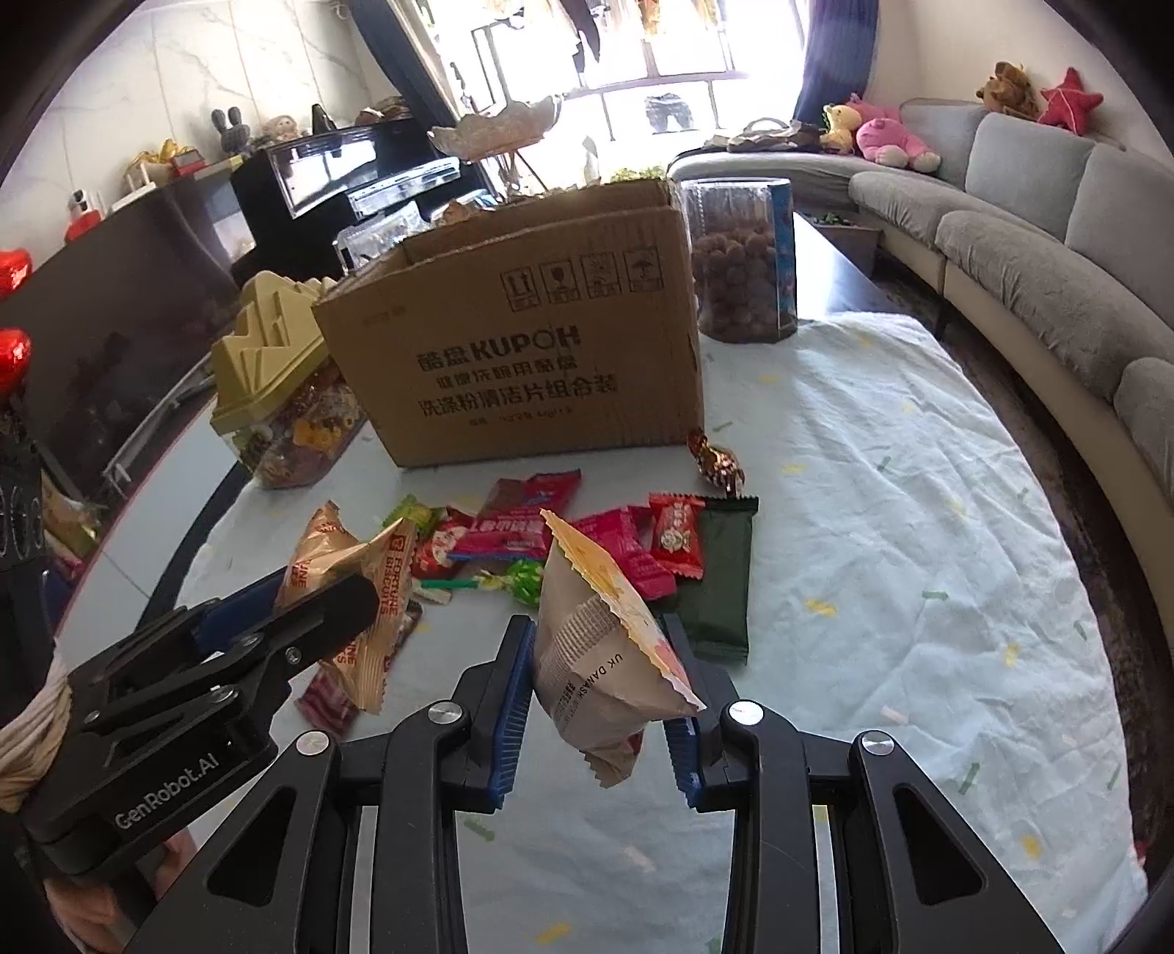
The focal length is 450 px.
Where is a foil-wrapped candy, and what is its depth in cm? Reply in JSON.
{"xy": [719, 465], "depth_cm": 24.0}
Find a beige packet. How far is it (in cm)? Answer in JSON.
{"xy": [328, 551], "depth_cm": 12.7}
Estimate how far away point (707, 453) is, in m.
0.249
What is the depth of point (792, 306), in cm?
33.6
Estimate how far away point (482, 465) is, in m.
0.317
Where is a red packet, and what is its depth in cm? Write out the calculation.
Pixel: (613, 528)
Edge pixels: (604, 511), (676, 585)
Size in pixels = √((676 − 604)² + (585 − 511)²) = 103 px
Physical size ≈ 5.0 cm
Distance from the camera = focal length × physical size / size in pixels = 450 × 5.0 / 103 = 21.8 cm
